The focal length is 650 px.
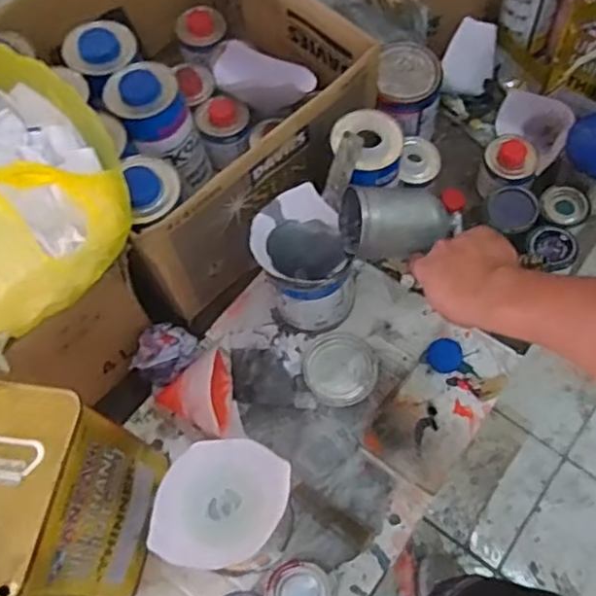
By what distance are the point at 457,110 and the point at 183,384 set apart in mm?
584

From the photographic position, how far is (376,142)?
0.74 meters

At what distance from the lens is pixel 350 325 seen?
2.800 ft

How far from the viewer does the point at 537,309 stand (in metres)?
0.49

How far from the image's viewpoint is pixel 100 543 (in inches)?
24.67

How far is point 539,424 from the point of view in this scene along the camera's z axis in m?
1.47

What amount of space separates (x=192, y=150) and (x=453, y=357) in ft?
1.38

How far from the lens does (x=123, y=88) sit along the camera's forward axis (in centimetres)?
76.3

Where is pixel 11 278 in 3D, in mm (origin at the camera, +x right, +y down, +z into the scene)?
(-240, -15, 592)

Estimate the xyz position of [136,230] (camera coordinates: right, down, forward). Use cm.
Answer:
(-15.8, -6.6, 69.1)

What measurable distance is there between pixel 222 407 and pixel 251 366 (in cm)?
7.4

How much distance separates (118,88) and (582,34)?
570 mm

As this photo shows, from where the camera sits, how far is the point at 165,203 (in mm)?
725

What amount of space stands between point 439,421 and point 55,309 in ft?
1.47

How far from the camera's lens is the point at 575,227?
2.762 ft

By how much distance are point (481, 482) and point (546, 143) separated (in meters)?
0.79

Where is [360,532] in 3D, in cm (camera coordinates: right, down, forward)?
(7.5, 26.6, 72.3)

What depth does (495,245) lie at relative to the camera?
1.903 ft
